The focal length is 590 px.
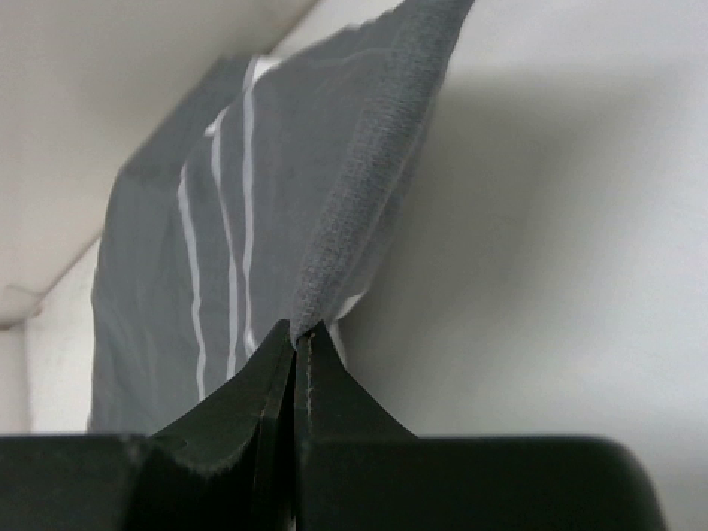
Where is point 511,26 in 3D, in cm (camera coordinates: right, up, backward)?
(6.0, 9.1, -22.6)

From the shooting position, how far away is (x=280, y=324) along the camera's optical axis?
141 mm

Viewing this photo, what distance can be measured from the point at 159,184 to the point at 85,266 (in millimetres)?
211

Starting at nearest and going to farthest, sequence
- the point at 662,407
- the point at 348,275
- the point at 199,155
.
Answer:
the point at 348,275, the point at 662,407, the point at 199,155

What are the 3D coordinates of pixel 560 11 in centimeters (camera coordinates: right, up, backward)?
(7.3, 9.1, -21.2)

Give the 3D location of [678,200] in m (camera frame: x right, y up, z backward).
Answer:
(0.096, 0.019, -0.178)

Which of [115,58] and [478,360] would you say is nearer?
[478,360]

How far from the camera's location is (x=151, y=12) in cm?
29.3

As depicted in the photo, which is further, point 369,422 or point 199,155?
point 199,155

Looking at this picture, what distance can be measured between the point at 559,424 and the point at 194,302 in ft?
0.754

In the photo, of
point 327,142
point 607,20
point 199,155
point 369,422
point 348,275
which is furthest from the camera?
point 199,155

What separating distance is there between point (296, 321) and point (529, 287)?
10.6 centimetres

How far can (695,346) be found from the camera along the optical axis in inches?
6.83

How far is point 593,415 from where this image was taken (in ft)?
0.634

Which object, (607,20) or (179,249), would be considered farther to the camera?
(179,249)

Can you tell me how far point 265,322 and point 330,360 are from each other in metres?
0.189

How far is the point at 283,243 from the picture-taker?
0.289 metres

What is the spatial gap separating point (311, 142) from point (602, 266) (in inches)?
5.58

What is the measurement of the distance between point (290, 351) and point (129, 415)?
36.1cm

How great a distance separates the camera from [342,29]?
0.290 m

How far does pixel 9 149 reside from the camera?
0.371 metres

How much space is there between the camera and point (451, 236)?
232 millimetres

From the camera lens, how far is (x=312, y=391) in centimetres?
9.8
